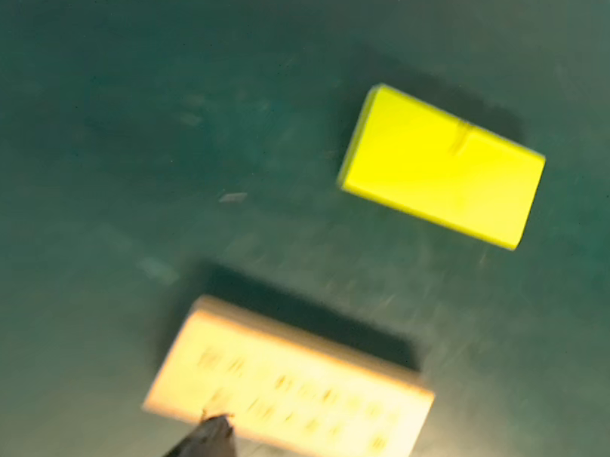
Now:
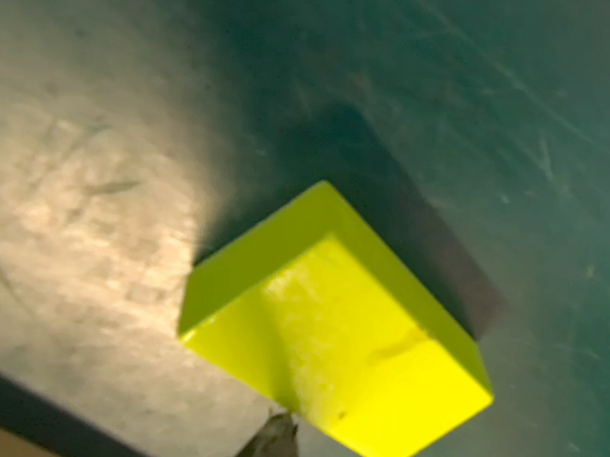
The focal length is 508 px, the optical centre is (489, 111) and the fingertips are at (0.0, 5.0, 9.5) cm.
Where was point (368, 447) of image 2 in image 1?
[489, 230]
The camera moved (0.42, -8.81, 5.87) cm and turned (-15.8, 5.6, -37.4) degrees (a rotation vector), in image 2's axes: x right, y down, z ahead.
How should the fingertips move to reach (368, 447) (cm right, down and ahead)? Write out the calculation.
In image 1: (489, 230)
Lens distortion: small
With the camera's turn undone = (489, 230) rotated by (15.8, -5.6, 37.4) degrees = (415, 58)
Shift in y = 58 - 447 = -389 px
Pixels from centre = 58 - 111 = -53 px
Depth = (focal length × move down - pixels from centre × move ahead) / shift = (508 × (-8.81) - (-53) × 5.87) / (-389) = (-4475.48 - (-311.11)) / (-389) = -4164.37 / (-389) = 10.7 cm
Right of the camera ≈ -2.6 cm
Down from the camera ≈ 6.6 cm
Offset = (right, down, depth) - fingertips = (-2.6, 6.6, 10.7) - (0.0, 5.0, 9.5) = (-2.6, 1.6, 1.2) cm
Between the fingers? no
